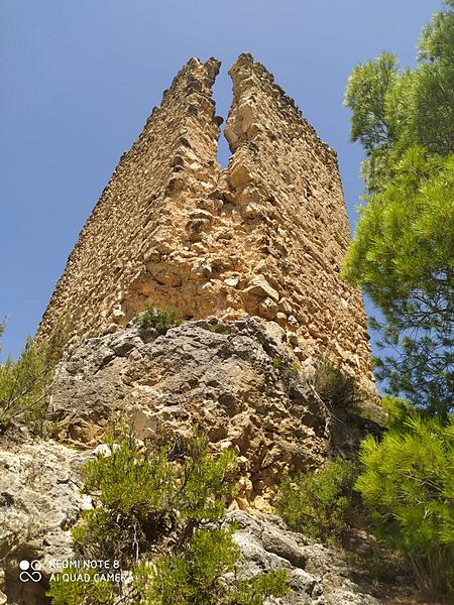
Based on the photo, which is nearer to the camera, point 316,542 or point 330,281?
point 316,542

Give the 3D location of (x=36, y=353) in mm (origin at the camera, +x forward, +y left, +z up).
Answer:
(4633, 1587, -425)

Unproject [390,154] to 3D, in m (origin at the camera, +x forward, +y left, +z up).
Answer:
(6.90, -2.04, 1.84)

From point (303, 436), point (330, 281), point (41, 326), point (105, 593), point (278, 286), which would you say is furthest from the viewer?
point (41, 326)

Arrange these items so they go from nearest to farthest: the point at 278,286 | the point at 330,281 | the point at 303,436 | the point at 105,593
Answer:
the point at 105,593 < the point at 303,436 < the point at 278,286 < the point at 330,281

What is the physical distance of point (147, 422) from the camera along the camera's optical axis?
4410 millimetres

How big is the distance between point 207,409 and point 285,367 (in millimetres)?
1173

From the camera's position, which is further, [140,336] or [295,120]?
[295,120]

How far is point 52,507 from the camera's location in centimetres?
316

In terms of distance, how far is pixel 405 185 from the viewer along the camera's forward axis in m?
5.11

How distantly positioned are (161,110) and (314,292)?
15.4ft

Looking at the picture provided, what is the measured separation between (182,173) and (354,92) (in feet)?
10.8

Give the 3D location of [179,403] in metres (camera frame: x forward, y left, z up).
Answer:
(4.62, 0.40, -0.84)

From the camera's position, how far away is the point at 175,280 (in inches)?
237

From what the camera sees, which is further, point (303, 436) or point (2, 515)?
point (303, 436)

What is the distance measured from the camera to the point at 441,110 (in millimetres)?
6500

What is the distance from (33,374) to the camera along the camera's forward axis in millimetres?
4359

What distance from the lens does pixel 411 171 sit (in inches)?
207

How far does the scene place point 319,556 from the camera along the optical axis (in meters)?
3.91

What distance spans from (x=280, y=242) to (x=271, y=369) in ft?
7.07

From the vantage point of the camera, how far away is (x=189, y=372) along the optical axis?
4.87m

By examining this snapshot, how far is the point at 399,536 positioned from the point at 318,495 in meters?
0.79

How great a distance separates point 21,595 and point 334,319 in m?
5.59
